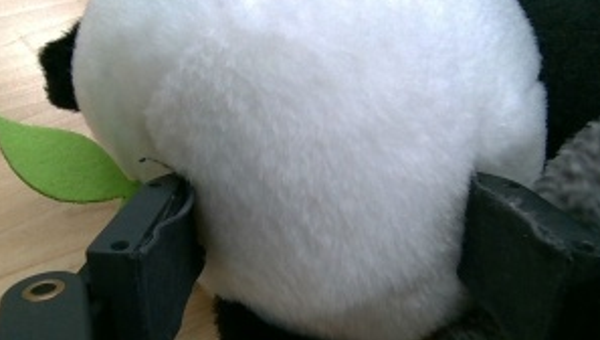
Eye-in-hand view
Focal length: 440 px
point (136,67) z-depth (metres) = 0.096
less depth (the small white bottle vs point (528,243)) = Can't see any small white bottle
the green felt leaf depth (from camera) (metres) = 0.172
